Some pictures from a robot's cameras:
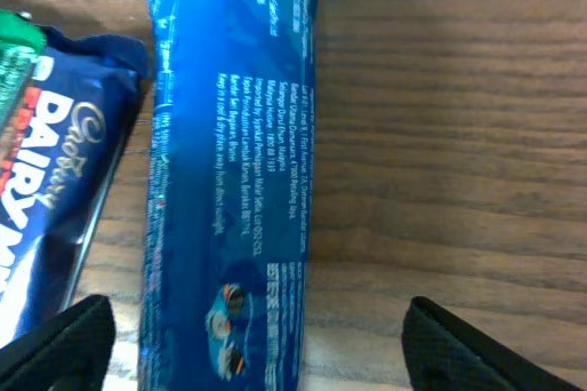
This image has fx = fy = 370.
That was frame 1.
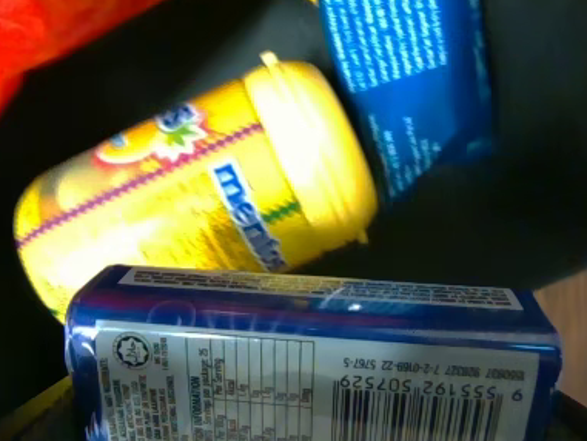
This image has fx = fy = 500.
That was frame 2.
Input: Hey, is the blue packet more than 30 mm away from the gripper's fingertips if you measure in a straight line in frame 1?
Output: nope
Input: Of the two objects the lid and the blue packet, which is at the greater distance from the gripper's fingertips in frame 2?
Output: the blue packet
